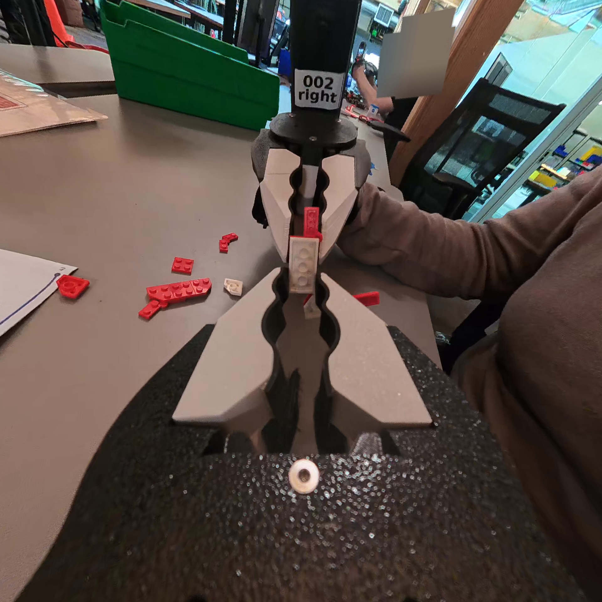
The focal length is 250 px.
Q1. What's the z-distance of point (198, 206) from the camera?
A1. 29.6 cm or so.

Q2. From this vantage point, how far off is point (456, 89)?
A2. Somewhere near 130.6 cm.

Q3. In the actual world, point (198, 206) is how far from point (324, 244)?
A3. Roughly 21.1 cm.

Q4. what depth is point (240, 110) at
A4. Somewhere near 50.7 cm.

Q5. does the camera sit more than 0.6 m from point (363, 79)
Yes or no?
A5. yes

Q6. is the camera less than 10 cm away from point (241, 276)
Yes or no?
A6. no

